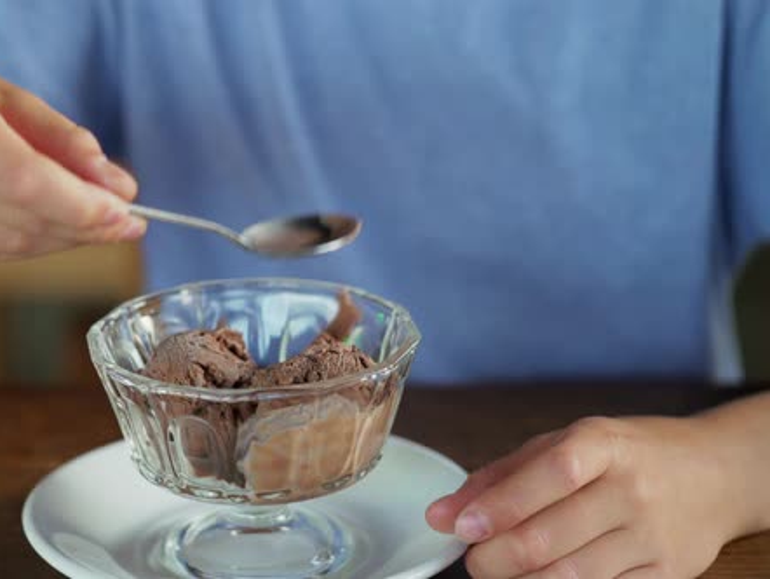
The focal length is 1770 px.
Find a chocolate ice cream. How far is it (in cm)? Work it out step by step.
Location: (274, 424)
Opposite edges: (141, 372), (387, 429)
Span in the image = √((387 - 141)² + (429 - 372)²) = 253 px
Actual span ≈ 7.5 cm
Distance = focal length · actual span / span in the image = 1770 · 7.5 / 253 = 52.5 cm
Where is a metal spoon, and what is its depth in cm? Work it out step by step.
Location: (274, 232)
Opposite edges: (129, 210), (354, 238)
Span in the image = √((354 - 129)² + (238 - 210)²) = 227 px
Actual span ≈ 8.3 cm
Distance = focal length · actual span / span in the image = 1770 · 8.3 / 227 = 64.7 cm
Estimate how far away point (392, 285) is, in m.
0.803
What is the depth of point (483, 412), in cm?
67.4
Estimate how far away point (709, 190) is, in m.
0.768
